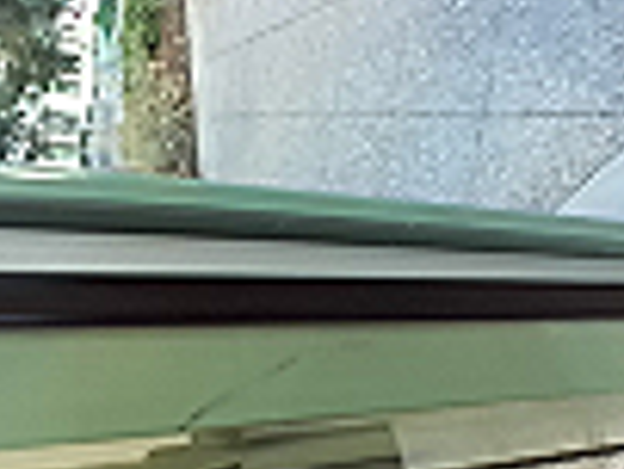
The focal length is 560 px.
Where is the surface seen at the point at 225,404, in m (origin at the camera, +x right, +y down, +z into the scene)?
(-0.029, 0.057, 0.192)

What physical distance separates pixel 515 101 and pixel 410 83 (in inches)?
16.78

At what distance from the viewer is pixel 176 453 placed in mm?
194

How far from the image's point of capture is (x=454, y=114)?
159.5 centimetres

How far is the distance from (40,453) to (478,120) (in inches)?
58.44

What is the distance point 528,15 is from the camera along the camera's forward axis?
51.80 inches

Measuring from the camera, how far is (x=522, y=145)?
1.365 meters

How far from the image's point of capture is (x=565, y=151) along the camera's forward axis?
1.256 m

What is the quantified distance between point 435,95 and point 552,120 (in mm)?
454

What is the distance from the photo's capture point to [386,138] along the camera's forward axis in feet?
6.207

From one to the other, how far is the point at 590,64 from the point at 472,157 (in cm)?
40.6

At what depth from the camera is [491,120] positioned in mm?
1465

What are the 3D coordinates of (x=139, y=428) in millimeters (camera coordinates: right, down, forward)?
(-56, 64, 189)

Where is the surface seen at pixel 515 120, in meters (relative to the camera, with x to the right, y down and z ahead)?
(0.521, -0.293, 1.387)

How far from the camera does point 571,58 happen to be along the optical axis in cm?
123.6

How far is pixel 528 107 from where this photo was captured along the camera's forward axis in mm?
1348

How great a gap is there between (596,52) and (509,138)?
0.964 feet
